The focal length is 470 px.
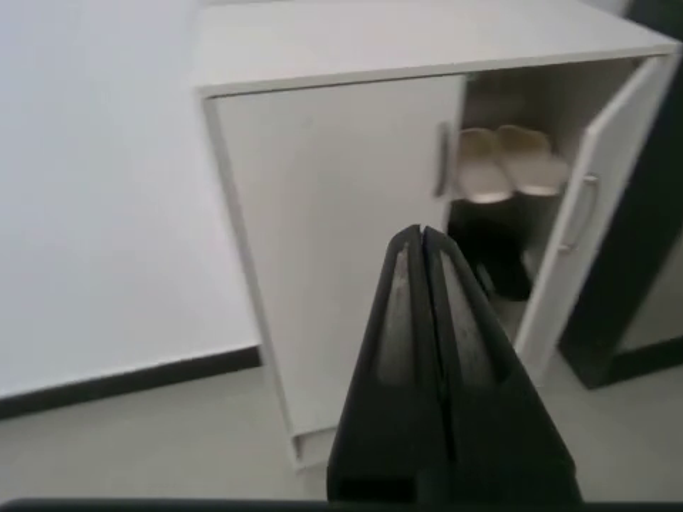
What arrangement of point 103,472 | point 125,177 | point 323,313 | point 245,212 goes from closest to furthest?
point 245,212
point 323,313
point 125,177
point 103,472

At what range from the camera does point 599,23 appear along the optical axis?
52.7cm

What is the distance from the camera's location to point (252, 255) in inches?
19.99

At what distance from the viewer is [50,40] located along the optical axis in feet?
1.963

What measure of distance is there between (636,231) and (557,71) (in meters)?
0.301

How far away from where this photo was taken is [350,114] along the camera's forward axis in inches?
16.96

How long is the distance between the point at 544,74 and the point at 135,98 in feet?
1.922

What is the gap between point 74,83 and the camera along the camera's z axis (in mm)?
630

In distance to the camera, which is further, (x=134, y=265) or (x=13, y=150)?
(x=134, y=265)

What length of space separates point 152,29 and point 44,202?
1.006 feet

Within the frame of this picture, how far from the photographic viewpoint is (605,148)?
503 millimetres

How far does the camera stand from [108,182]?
715 mm

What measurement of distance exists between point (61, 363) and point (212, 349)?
0.878 ft

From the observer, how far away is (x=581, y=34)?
1.618 ft

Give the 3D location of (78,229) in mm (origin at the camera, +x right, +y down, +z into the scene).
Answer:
(-402, -40, 753)

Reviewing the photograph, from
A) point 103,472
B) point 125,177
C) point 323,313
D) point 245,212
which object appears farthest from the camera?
point 103,472

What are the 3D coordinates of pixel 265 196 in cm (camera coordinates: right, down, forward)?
(-7.4, -5.8, 46.5)

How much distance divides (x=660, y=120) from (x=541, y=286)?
0.318 metres

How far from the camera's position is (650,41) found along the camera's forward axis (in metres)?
0.468

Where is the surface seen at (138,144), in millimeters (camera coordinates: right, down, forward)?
(-285, -157, 686)

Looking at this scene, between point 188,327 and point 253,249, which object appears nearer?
point 253,249

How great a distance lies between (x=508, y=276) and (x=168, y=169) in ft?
1.833

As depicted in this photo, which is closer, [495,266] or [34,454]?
[495,266]
